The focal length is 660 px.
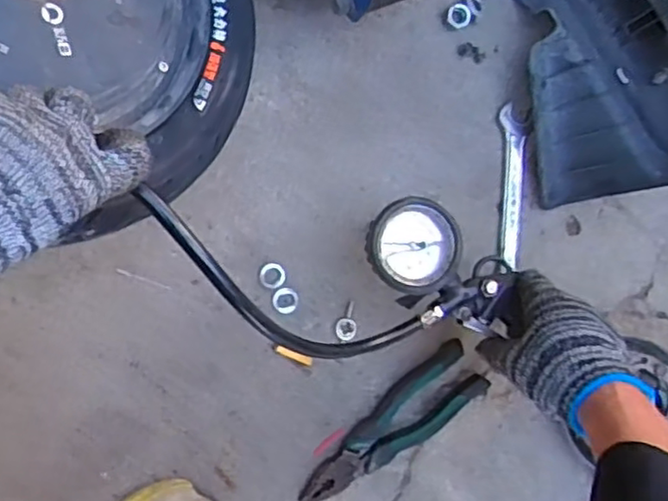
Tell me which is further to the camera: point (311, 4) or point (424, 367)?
point (424, 367)

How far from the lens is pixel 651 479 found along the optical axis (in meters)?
0.417

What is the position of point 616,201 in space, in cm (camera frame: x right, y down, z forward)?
(25.9, -4.7, 63.9)

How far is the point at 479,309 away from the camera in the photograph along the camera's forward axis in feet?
1.807

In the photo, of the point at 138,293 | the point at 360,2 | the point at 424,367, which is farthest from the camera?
the point at 424,367

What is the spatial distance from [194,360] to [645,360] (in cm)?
40.3

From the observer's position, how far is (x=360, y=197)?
0.588m

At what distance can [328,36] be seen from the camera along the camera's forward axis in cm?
56.4

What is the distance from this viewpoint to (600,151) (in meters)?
0.592

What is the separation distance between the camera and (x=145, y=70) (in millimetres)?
427

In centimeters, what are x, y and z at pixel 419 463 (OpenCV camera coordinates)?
(7.6, 19.4, 63.6)

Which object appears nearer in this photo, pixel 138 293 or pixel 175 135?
pixel 175 135

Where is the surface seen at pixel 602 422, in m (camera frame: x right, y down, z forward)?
(0.170, 0.108, 0.451)

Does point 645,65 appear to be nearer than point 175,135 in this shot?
No

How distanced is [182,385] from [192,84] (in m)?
0.265

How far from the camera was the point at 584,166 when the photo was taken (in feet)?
1.964

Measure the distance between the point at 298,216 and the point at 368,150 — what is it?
8.5 cm

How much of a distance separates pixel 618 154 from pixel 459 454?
0.305 meters

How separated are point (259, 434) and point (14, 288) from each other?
0.244 meters

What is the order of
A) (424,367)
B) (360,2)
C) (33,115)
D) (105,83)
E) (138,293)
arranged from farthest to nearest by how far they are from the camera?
(424,367) → (138,293) → (360,2) → (105,83) → (33,115)

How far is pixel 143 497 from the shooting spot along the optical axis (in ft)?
1.809

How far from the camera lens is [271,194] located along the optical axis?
57.2cm

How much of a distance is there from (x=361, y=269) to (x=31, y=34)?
0.334 m
